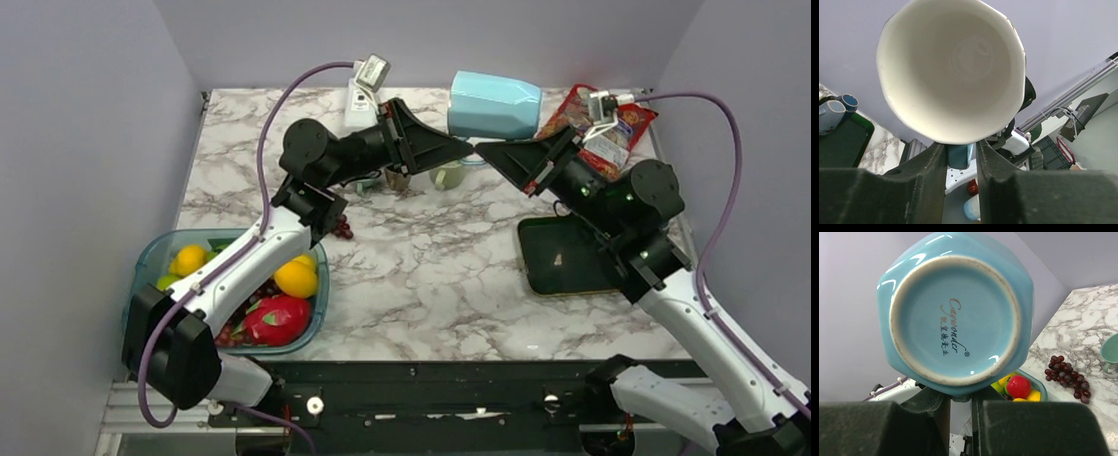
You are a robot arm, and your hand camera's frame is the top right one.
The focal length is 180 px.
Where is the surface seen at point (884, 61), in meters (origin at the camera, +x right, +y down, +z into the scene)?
(-0.045, -0.028, 0.096)

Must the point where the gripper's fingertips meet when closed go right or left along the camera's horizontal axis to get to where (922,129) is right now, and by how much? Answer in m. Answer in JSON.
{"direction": "left", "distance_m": 0.022}

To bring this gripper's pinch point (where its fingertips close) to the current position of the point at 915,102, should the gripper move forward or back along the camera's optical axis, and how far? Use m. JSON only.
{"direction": "back", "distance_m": 0.036}

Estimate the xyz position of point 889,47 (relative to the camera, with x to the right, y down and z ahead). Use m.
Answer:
(-0.042, -0.035, 0.095)

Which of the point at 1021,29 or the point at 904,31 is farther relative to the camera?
the point at 1021,29

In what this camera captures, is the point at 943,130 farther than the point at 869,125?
No

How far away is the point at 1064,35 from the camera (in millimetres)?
655

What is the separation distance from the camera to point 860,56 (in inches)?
24.64

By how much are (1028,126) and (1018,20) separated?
0.443 metres

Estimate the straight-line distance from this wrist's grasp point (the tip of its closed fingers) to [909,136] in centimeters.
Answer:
72.3

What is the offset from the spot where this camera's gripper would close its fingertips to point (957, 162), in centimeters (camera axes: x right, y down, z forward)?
(-0.2, 1.5, -2.0)

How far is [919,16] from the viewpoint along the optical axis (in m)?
0.092

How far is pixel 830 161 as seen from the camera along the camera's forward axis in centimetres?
47.4

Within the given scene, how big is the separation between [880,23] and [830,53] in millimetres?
202

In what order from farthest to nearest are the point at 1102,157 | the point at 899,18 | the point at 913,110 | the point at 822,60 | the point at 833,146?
the point at 1102,157 → the point at 822,60 → the point at 833,146 → the point at 913,110 → the point at 899,18

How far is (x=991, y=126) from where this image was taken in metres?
0.106

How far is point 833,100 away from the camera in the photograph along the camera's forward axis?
0.493 m

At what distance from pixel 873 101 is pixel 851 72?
0.420ft

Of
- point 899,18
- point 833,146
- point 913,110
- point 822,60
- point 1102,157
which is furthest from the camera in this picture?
point 1102,157

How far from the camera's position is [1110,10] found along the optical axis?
2.067ft

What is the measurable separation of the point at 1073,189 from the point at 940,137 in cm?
8.4

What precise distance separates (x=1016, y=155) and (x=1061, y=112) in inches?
14.05

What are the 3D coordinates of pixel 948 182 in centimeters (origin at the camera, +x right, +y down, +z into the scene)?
(-6.3, 20.2, 53.3)

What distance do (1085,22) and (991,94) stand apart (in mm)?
729

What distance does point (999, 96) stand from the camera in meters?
0.111

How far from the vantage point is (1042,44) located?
0.663 m
